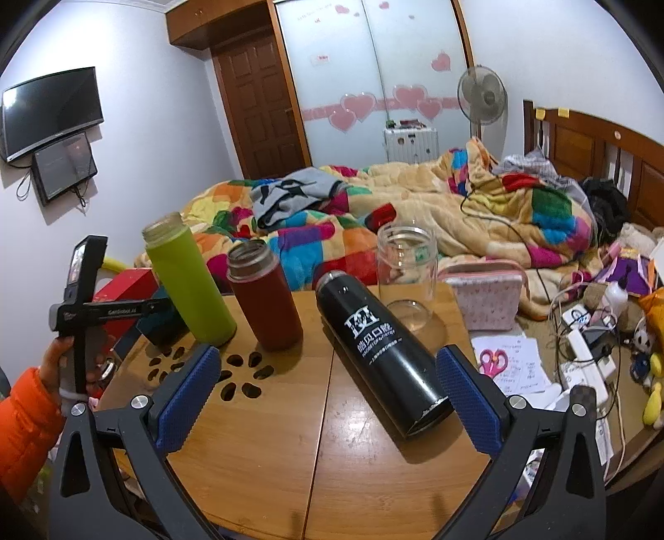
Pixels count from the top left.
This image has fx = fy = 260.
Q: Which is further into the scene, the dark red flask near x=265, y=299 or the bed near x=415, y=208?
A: The bed.
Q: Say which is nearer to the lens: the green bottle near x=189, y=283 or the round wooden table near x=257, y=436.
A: The round wooden table.
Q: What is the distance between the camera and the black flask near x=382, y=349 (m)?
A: 0.206 m.
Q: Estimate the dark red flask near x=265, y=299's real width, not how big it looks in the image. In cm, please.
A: 5.8 cm.
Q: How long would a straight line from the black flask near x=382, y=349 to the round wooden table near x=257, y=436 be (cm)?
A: 14.9 cm.
